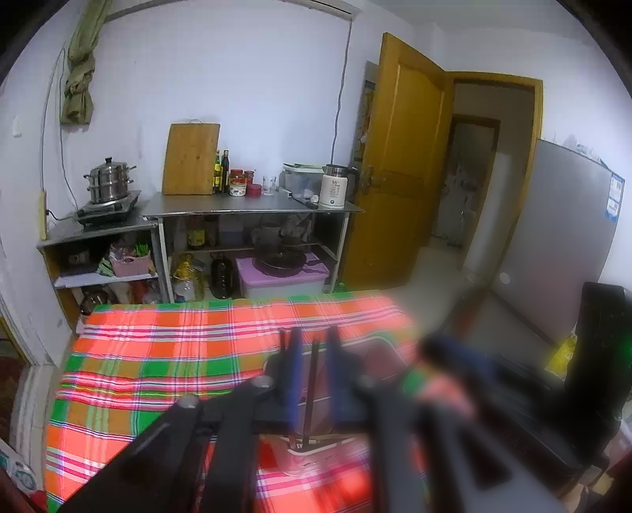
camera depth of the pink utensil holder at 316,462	22.2 centimeters
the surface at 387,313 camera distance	56.3 centimeters
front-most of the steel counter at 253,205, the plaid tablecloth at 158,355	the plaid tablecloth
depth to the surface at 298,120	138.1 centimeters
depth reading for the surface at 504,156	188.6 centimeters
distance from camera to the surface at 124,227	81.5 centimeters
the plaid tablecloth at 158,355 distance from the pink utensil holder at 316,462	31.1 centimeters
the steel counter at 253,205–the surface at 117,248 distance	75.1 centimeters
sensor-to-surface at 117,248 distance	90.8 centimeters
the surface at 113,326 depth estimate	36.7 centimeters
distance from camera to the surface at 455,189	319.0 centimeters
